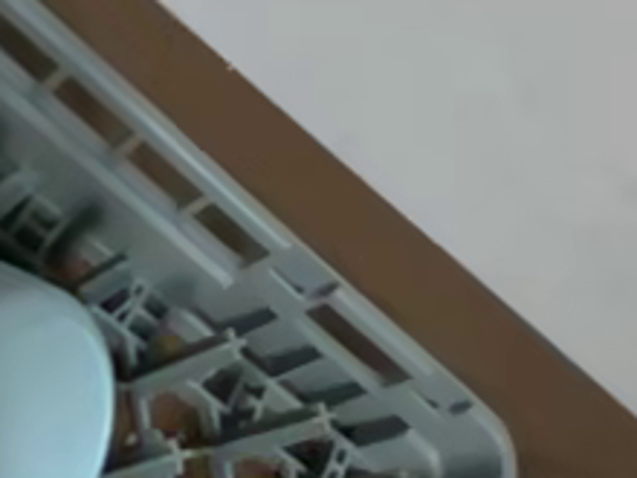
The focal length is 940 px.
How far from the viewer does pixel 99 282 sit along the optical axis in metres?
0.445

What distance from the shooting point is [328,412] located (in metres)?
0.495

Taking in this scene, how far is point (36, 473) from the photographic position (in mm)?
324

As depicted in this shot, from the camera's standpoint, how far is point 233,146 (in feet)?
1.810

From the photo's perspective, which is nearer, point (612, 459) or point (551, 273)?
point (551, 273)

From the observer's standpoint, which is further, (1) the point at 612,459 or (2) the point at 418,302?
(1) the point at 612,459

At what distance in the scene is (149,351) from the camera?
1.501ft

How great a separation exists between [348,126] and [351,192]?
0.046 meters

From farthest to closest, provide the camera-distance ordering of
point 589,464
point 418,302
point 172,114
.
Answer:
point 589,464 > point 418,302 > point 172,114

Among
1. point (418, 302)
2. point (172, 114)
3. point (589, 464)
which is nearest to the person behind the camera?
point (172, 114)

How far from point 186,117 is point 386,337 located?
7.18 inches

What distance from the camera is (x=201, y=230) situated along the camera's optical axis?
0.428 metres

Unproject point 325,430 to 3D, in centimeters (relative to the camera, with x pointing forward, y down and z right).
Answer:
(49.5, 9.9, 0.4)

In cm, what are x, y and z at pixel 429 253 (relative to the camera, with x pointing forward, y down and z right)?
(63.6, 1.0, 7.6)

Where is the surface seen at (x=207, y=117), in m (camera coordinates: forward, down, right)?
(0.545, -0.070, -0.064)

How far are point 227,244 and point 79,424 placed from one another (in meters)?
0.119

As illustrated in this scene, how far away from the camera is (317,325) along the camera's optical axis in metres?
0.457

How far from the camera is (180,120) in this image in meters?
0.534

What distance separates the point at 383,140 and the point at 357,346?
170 mm

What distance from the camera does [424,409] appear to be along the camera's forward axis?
1.562 ft

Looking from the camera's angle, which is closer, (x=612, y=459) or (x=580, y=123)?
(x=580, y=123)

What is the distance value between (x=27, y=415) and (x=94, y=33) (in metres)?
0.258

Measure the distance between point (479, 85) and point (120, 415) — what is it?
0.870ft
